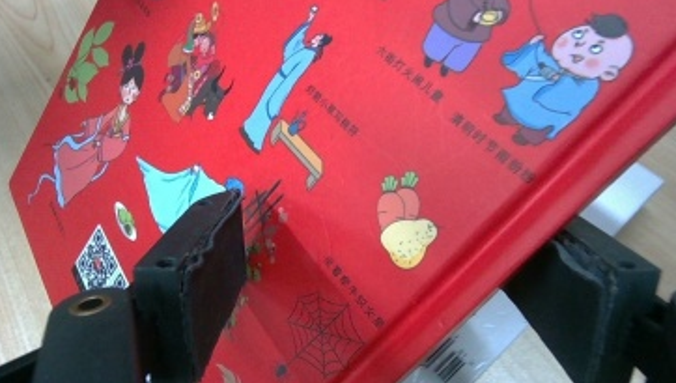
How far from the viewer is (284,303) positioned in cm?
8.7

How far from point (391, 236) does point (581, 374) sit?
0.038 m

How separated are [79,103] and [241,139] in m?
0.096

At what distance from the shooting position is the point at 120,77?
0.135 meters

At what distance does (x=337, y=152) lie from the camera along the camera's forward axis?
8.3cm

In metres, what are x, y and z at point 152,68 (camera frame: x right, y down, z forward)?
(-0.056, -0.037, 0.122)

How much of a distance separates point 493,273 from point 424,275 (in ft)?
0.038

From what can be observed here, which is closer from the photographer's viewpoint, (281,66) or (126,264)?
(281,66)

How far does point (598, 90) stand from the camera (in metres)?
0.061

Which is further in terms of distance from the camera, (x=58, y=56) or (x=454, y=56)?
(x=58, y=56)

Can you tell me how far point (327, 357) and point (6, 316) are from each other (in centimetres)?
15.9

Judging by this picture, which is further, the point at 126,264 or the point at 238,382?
the point at 126,264

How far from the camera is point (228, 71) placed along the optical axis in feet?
0.330

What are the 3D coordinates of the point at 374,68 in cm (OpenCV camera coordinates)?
(0.7, -2.4, 8.0)

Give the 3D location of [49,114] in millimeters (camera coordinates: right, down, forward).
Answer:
(-121, -32, 169)

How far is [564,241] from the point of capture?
0.071m

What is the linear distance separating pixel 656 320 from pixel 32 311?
0.204 metres

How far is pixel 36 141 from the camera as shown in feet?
0.570

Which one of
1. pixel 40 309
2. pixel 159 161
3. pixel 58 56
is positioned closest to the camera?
pixel 159 161

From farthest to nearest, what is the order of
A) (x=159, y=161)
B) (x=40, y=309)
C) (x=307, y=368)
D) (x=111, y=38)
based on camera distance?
(x=40, y=309) > (x=111, y=38) > (x=159, y=161) > (x=307, y=368)

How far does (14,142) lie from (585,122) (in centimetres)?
25.8

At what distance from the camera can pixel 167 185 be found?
0.366 ft

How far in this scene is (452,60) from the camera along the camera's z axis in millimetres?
72
